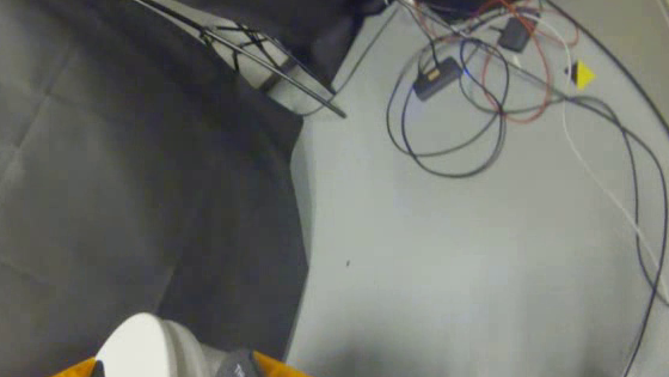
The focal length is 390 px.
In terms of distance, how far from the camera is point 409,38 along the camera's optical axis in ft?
3.04

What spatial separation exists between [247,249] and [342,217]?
0.22m

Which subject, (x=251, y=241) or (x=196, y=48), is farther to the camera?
(x=196, y=48)

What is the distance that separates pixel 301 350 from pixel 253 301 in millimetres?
158

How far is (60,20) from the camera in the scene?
66.3 cm

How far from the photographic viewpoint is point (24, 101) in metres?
0.57

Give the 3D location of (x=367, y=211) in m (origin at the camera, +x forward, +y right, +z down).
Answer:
(0.818, 0.070, 0.052)

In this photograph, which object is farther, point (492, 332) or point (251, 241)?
point (251, 241)

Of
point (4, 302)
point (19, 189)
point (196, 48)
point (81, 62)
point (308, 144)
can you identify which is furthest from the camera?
point (308, 144)

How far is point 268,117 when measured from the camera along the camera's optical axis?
1068mm

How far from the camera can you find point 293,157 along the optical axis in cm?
116.0

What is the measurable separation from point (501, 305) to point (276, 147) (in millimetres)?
745

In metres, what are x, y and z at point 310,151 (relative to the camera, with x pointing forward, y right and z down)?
(1.115, -0.067, -0.119)

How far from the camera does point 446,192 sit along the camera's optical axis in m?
0.67

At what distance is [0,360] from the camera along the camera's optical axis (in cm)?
41.0

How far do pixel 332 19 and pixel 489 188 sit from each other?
0.74 m

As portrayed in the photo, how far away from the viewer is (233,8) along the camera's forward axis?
3.094 ft

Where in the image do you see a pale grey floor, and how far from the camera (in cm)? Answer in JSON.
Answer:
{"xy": [449, 271], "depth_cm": 59.6}
